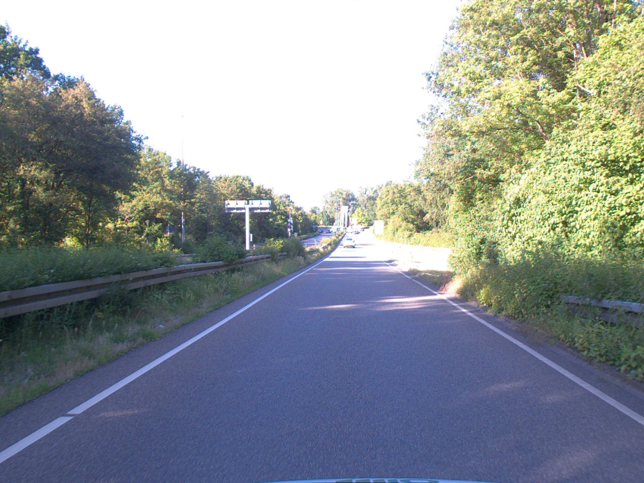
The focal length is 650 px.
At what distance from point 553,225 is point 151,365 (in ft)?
40.3

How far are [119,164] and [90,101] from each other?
457cm

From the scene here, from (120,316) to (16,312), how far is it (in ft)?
12.2

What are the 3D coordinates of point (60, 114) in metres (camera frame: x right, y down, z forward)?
(-12.67, -5.87, 32.09)

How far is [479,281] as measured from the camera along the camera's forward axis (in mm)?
17251

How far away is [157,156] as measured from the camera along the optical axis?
53743mm

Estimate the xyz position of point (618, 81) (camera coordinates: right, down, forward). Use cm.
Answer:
(584, -299, 1253)

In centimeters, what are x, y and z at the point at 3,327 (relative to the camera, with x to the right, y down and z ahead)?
(-379, 97, 795)

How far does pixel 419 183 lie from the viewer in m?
30.3

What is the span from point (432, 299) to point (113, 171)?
2032 centimetres

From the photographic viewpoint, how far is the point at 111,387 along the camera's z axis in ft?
22.9

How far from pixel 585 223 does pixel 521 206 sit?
8235mm

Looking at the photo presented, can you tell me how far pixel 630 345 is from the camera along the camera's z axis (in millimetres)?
8285

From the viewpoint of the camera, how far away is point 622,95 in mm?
12716

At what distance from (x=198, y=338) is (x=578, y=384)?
585 cm

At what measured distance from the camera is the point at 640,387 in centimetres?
691

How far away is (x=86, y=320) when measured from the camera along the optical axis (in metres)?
9.94

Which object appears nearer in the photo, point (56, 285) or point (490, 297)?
point (56, 285)

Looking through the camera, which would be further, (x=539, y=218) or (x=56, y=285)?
(x=539, y=218)

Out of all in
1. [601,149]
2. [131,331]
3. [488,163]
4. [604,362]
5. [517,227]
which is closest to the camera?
[604,362]

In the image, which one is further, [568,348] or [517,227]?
[517,227]

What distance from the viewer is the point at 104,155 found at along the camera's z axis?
34.2 m

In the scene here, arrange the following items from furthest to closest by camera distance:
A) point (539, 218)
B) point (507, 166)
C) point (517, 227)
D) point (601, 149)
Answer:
point (507, 166)
point (517, 227)
point (539, 218)
point (601, 149)
